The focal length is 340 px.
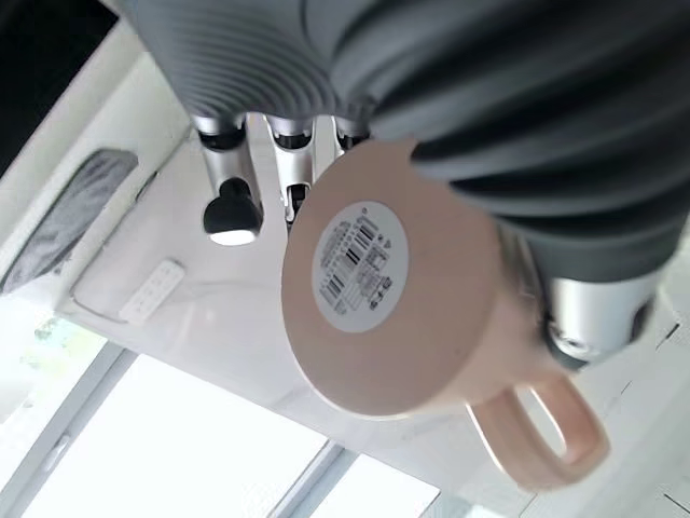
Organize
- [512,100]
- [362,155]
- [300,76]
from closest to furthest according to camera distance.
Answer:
[512,100] → [300,76] → [362,155]

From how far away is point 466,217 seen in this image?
0.078 meters

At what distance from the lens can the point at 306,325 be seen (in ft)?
0.343

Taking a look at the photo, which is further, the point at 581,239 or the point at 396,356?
the point at 396,356

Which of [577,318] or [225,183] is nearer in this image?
[577,318]

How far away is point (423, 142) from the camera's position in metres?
0.067

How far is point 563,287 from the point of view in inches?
2.95

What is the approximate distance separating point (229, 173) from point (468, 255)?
0.086 metres

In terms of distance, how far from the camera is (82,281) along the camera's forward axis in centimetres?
60.8

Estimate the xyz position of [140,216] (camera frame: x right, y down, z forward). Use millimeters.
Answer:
(-414, -122, 661)

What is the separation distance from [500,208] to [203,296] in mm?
913

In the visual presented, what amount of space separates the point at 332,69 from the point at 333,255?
4.8 centimetres

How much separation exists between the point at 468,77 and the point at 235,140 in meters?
0.082

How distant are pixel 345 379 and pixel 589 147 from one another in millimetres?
74

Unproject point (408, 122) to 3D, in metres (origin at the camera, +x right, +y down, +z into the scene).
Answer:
(0.010, -0.029, 0.062)

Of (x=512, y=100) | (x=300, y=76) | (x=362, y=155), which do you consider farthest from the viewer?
(x=362, y=155)

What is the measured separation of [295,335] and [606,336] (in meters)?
0.084

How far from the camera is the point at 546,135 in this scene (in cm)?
5.3

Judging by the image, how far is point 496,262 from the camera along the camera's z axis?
2.87 inches

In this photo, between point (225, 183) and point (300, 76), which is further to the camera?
point (225, 183)

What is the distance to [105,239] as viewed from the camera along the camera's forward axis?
558mm

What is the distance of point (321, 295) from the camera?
101 mm

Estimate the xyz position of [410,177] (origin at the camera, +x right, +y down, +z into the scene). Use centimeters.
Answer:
(1.5, -2.6, 8.6)
